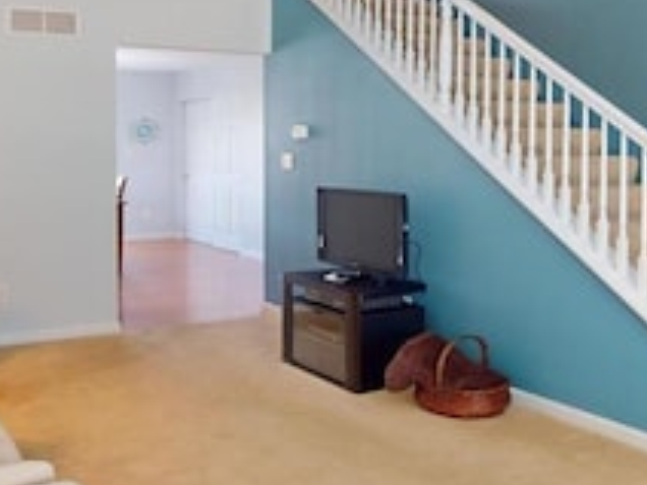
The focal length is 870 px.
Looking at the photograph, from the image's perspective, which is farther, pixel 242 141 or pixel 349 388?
pixel 242 141

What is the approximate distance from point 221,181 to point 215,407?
20.0 ft

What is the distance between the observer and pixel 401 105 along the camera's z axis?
16.1 feet

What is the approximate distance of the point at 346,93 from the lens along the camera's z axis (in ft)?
17.7

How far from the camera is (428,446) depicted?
377 centimetres

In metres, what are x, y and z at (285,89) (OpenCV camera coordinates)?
(-0.27, -1.09, 6.06)

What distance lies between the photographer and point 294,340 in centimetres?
498

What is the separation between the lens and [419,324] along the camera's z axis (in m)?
4.73

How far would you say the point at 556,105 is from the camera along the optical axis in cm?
522

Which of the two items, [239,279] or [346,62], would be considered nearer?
[346,62]

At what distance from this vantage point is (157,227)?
11.1 m

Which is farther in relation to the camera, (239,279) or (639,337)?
(239,279)

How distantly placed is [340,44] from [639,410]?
9.31ft

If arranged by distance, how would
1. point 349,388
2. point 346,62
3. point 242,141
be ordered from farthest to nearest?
point 242,141 > point 346,62 > point 349,388

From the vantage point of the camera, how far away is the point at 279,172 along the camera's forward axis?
20.3ft

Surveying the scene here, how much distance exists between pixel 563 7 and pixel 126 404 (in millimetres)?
3535

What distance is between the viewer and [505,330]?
14.3 ft

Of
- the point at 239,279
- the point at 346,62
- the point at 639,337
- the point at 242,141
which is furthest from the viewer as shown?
the point at 242,141

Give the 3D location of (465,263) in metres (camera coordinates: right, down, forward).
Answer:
(0.73, 0.10, 4.54)

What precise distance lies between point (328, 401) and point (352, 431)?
1.50 ft

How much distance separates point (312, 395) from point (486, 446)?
3.38ft

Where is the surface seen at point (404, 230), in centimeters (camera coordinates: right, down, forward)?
(42, -8, 458)

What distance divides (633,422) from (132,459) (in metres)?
2.08
